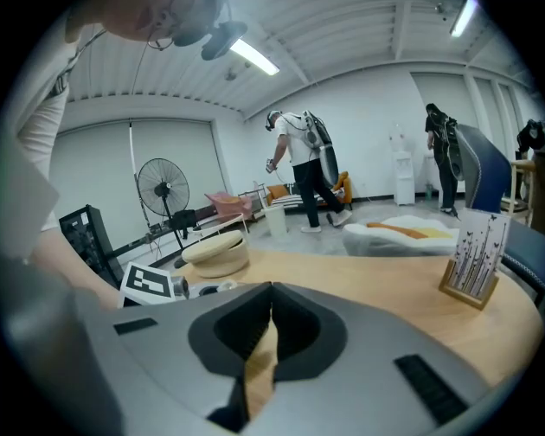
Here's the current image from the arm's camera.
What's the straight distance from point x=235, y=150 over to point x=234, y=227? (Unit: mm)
Around 1881 millimetres
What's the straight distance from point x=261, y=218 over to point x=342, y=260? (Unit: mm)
Around 2758 millimetres
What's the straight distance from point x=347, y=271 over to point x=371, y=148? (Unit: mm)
Around 2849 millimetres
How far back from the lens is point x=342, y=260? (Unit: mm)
Around 324 millimetres
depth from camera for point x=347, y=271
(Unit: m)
Around 0.287 metres
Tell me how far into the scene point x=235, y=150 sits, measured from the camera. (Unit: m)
Around 2.942 metres
